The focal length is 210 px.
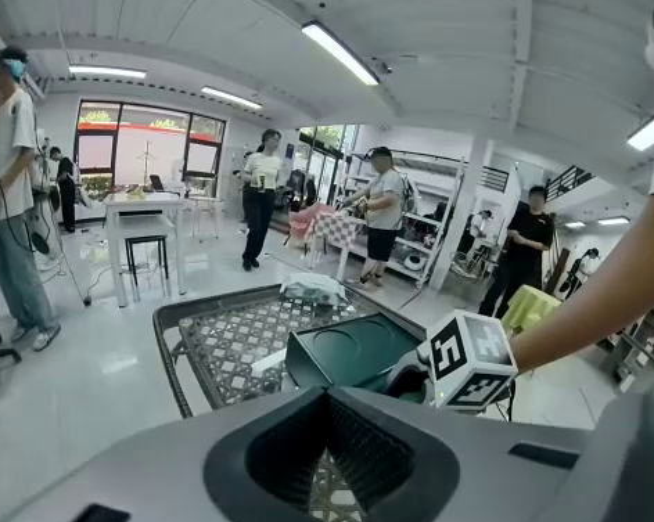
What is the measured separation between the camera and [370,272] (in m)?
2.64

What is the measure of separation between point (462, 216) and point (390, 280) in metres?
1.52

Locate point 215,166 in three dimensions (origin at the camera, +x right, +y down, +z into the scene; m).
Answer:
(-2.854, -2.481, 4.883)

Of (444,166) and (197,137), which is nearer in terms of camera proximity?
(444,166)

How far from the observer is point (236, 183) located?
510.6 centimetres

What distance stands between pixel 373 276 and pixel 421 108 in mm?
2979

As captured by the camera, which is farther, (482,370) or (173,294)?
(173,294)

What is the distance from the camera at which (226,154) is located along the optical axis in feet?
15.67

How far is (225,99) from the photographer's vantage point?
3.89 m

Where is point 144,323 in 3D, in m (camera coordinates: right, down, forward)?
(-1.307, 0.414, 1.176)

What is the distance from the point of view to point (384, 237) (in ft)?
7.52

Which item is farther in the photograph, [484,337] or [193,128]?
[193,128]

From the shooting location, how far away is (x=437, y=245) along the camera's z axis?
2.84 m

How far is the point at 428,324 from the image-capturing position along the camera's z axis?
2031 millimetres

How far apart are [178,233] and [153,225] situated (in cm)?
27.5

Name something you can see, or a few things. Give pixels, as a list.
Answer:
- white table (144, 213)

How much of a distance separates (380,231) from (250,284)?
4.973ft

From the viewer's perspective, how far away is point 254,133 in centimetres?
497.4
